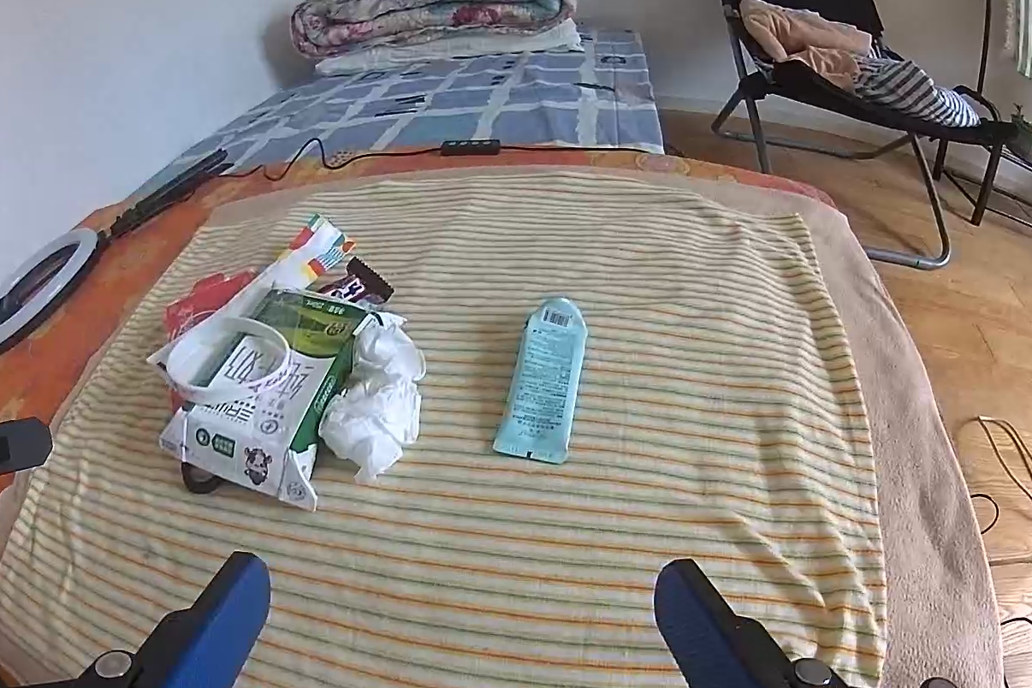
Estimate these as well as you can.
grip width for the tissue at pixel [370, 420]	41 mm
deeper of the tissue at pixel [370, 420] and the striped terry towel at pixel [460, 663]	The tissue
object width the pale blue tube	35 mm
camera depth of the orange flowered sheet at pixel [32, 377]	434 mm
